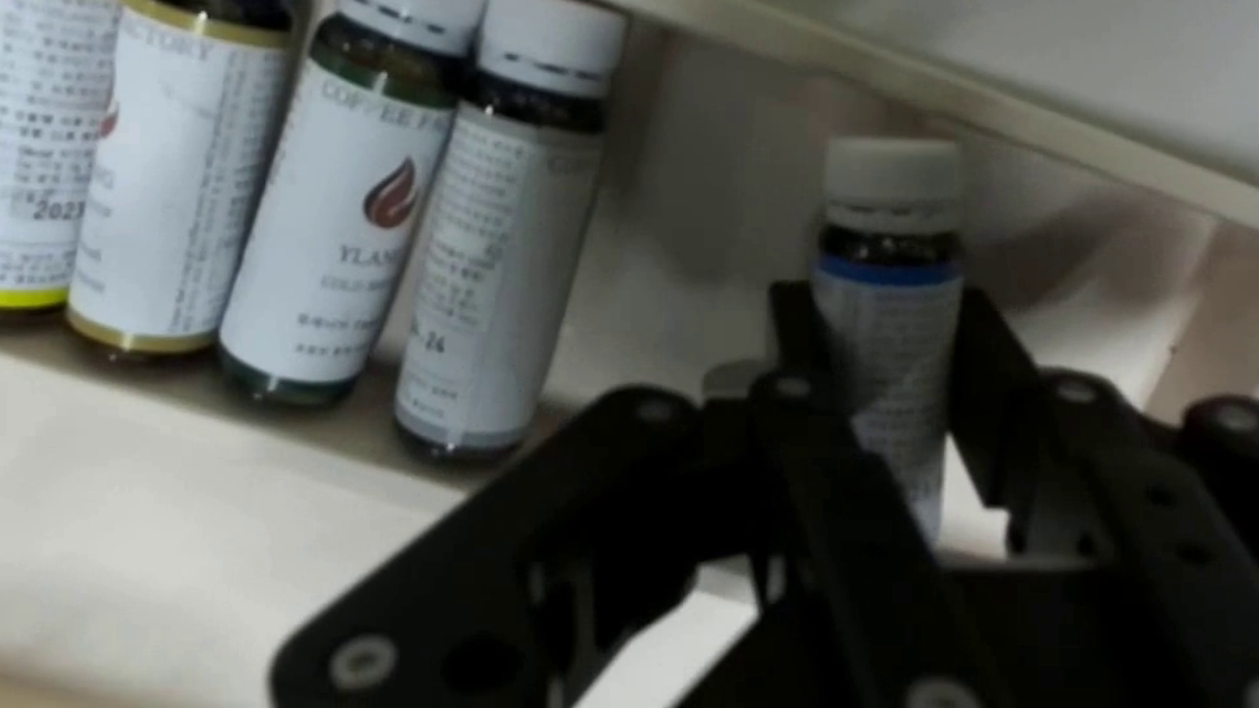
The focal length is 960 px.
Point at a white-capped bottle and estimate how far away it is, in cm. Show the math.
Location: (509, 207)
Edges: (429, 208), (580, 248)
Span in the image = √((580 - 429)² + (248 - 208)²) = 156 px
Real span ≈ 2.5 cm
Distance from the camera = focal length · real span / span in the image = 960 · 2.5 / 156 = 15.4 cm
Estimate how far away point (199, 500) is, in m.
0.186
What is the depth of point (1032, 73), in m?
0.168
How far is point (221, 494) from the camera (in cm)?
18.5
